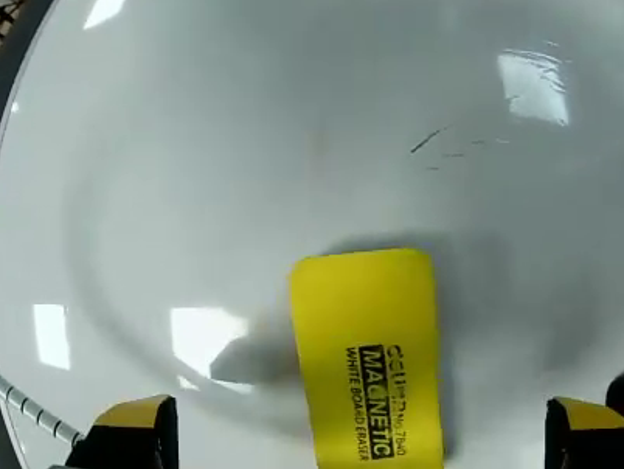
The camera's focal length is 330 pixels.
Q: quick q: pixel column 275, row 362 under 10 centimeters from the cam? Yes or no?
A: no
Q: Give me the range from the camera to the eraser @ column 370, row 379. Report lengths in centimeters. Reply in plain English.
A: The eraser @ column 370, row 379 lies at roughly 10.0 centimeters from the camera.
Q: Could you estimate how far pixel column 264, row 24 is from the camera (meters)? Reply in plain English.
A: The estimated depth of pixel column 264, row 24 from the camera is 0.154 meters.
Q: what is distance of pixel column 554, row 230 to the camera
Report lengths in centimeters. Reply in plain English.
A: In this image, the depth of pixel column 554, row 230 is roughly 12.3 centimeters.
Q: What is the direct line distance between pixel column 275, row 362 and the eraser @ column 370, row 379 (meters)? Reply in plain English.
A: Pixel column 275, row 362 and the eraser @ column 370, row 379 are 0.048 meters apart.
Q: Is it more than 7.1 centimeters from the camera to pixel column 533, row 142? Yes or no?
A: yes
